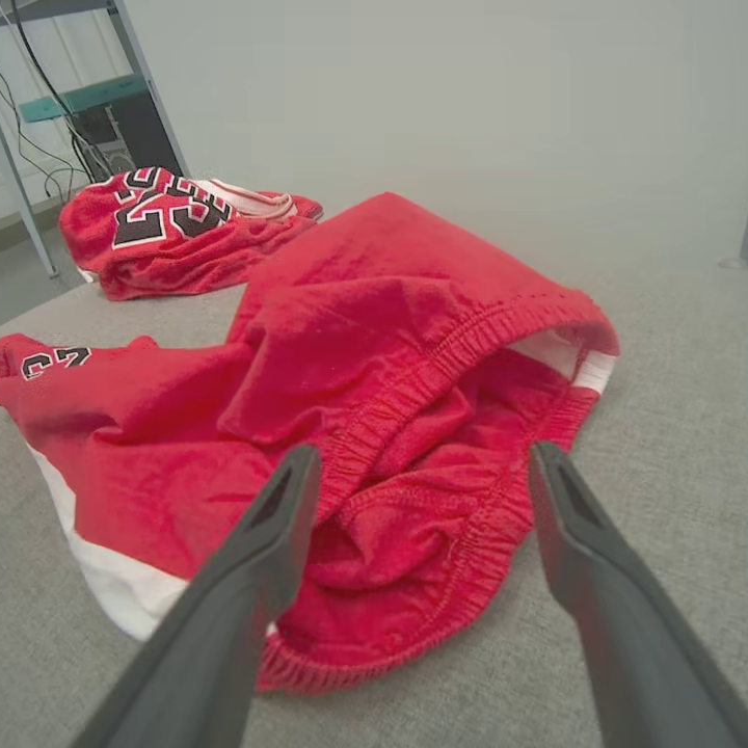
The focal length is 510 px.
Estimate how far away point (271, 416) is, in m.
0.203
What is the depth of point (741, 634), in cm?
14.2
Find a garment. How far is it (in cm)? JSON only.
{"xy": [410, 356], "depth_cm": 20.2}
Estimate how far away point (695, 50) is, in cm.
49.7
